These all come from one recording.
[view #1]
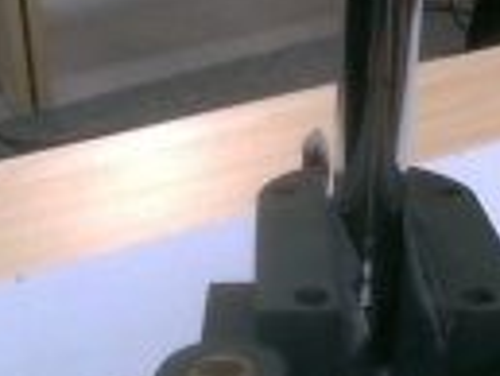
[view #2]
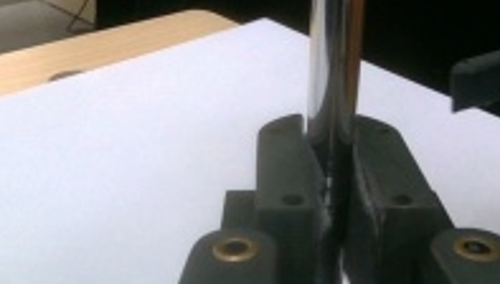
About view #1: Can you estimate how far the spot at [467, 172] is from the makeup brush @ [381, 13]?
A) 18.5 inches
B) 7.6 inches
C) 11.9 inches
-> C) 11.9 inches
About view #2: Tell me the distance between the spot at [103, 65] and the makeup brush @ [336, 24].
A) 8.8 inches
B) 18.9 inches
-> B) 18.9 inches
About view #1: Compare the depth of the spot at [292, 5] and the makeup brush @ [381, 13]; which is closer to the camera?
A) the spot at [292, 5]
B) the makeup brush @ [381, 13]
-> B) the makeup brush @ [381, 13]
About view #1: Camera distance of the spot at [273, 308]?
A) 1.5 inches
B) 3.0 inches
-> B) 3.0 inches
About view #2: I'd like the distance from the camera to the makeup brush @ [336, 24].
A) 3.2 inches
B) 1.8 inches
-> A) 3.2 inches
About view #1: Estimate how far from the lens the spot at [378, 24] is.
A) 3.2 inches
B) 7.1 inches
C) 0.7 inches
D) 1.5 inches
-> A) 3.2 inches
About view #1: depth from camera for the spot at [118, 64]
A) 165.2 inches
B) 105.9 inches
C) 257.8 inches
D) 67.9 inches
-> D) 67.9 inches
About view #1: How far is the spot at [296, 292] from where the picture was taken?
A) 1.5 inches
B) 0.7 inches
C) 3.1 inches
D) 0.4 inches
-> C) 3.1 inches
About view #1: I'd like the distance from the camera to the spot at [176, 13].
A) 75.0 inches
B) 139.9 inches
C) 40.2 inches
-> A) 75.0 inches
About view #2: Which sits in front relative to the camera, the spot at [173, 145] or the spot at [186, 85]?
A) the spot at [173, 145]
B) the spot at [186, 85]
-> A) the spot at [173, 145]
